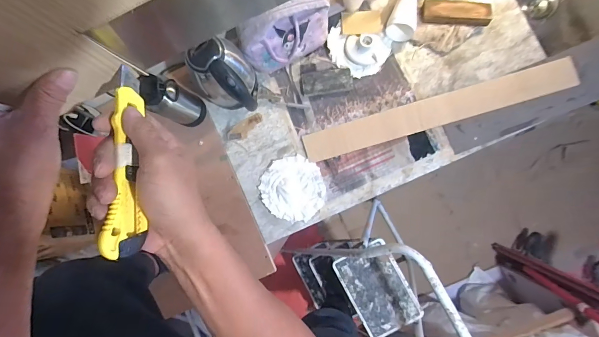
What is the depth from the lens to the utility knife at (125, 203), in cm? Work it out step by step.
Opposite edges: (127, 67), (108, 260)
Actual size parallel to the image plane ≈ 16.1 cm
Apparent size = √((127 − 108)² + (260 − 67)²) = 194 px
Focal length ≈ 300 px
Distance from the camera = focal length × actual size ÷ apparent size = 300 × 16.1 ÷ 194 = 24.9 cm
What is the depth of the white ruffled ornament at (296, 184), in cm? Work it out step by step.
Opposite edges: (258, 188), (326, 188)
Actual size parallel to the image plane ≈ 19.5 cm
Apparent size = 326 − 258 = 68 px
Distance from the camera = focal length × actual size ÷ apparent size = 300 × 19.5 ÷ 68 = 86.0 cm
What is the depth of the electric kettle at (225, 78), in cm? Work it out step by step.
Opposite edges: (221, 37), (221, 107)
Actual size parallel to the image plane ≈ 18.1 cm
Apparent size = 107 − 37 = 70 px
Distance from the camera = focal length × actual size ÷ apparent size = 300 × 18.1 ÷ 70 = 77.6 cm
